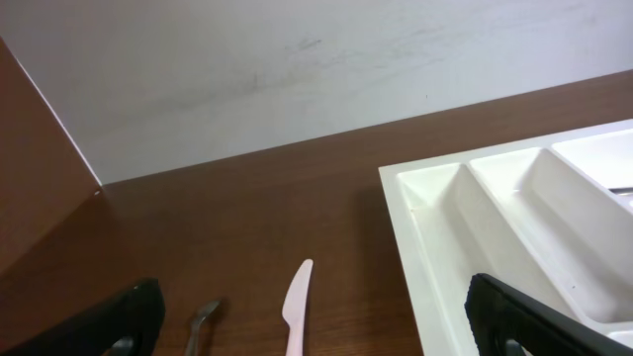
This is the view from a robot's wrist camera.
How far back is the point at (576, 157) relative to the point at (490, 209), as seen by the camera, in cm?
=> Estimated 5.0cm.
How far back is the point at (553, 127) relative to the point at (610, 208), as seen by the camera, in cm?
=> Estimated 19.4cm.
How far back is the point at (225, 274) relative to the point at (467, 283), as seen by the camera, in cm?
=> Estimated 8.1cm.
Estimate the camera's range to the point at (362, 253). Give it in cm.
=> Looks like 33.4cm.
